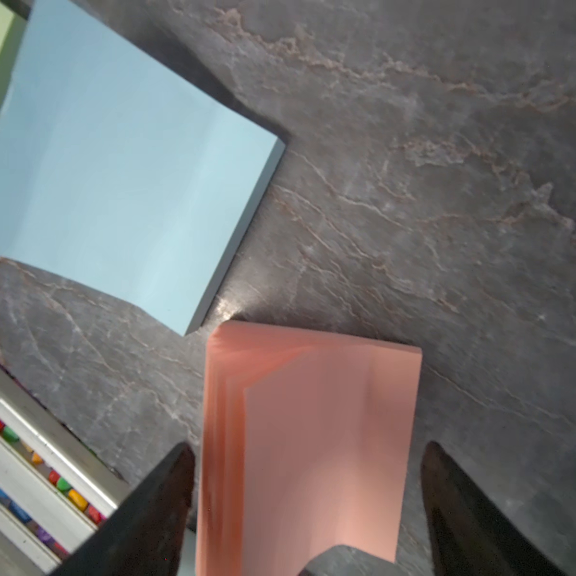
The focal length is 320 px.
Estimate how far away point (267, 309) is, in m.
0.13
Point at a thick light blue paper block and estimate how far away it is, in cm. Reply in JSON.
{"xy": [124, 178], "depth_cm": 11.5}
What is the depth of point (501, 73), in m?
0.11
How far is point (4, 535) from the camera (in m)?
0.17
